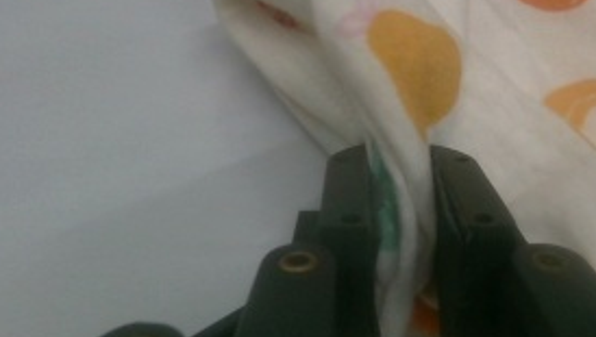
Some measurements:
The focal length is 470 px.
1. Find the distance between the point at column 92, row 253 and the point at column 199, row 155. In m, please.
approximately 0.029 meters
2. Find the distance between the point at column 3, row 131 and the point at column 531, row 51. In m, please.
approximately 0.120 meters
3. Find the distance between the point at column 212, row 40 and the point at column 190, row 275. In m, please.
approximately 0.059 meters
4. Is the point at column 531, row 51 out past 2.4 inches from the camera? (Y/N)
Y
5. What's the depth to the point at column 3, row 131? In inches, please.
approximately 4.2 inches
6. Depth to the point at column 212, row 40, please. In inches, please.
approximately 4.8 inches
